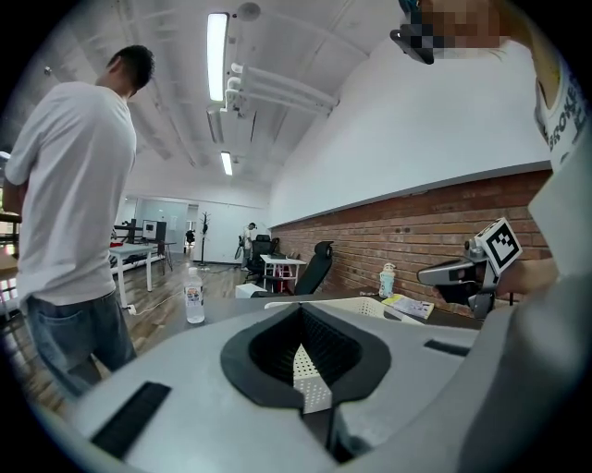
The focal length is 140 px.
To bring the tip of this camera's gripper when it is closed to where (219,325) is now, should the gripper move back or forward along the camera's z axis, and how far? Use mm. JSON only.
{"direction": "back", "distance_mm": 41}

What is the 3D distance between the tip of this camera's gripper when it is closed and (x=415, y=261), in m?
0.946

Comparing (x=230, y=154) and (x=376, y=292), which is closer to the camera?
(x=376, y=292)

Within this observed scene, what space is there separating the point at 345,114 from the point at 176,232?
5335mm

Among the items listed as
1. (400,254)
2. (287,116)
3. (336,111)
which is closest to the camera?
(400,254)

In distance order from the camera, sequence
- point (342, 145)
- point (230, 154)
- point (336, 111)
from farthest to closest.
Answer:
point (230, 154)
point (336, 111)
point (342, 145)

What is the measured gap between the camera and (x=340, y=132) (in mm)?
1289

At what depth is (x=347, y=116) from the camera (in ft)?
3.860

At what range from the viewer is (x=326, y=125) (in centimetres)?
159.0

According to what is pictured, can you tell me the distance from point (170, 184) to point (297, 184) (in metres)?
4.565

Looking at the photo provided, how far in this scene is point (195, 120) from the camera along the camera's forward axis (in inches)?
84.31

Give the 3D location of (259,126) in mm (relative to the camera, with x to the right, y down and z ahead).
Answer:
(-741, -2177, 2324)

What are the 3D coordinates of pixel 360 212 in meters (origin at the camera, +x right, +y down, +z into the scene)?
(0.575, -0.209, 1.194)

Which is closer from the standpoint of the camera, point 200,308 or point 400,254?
point 200,308

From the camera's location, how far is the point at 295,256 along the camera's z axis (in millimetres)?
2372

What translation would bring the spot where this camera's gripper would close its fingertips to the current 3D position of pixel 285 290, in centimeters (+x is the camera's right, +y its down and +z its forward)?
(-23.7, 107.1, 259.2)

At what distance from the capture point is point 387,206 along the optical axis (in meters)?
0.937

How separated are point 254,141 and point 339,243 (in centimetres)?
299.7

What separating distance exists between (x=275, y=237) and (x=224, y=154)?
2635 mm

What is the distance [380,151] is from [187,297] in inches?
53.41

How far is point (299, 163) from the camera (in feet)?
7.957

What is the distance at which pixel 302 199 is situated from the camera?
6.998 feet

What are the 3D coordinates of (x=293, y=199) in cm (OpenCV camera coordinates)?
(-5.6, -66.3, 252.1)

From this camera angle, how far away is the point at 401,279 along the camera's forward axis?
775 mm

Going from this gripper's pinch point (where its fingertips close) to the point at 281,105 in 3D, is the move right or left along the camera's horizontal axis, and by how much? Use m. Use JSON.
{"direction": "left", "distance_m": 0.258}

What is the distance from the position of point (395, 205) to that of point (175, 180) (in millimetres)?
5887

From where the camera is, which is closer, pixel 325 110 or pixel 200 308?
pixel 200 308
